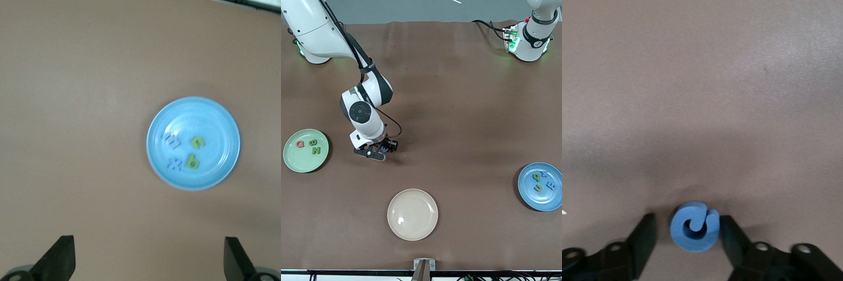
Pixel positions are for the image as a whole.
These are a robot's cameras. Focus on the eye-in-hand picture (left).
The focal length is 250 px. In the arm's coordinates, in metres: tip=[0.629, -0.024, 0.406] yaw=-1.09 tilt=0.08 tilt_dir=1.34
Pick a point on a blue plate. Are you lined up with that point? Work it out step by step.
Blue plate: at (215, 113)
Where the gripper would land: (172, 177)
Gap right in the picture ~ 0.096 m
Gap up in the picture ~ 0.139 m
Picture right, in the arm's axes = (cos(yaw), sin(yaw)) = (cos(-1.09), sin(-1.09)) = (0.462, -0.887)
Picture up, in the arm's axes = (-sin(yaw), cos(yaw)) = (0.887, 0.462)
Move = gap right * picture right + gap up * picture up = 0.096 * (0.462, -0.887) + 0.139 * (0.887, 0.462) = (0.168, -0.021) m
Goal = tip + move = (0.629, -0.024) + (0.168, -0.021) = (0.797, -0.045) m
Distance to move = sqrt(0.168**2 + (-0.021)**2) = 0.169 m
Lined up (within 0.02 m)? 0.169 >= 0.02, so no
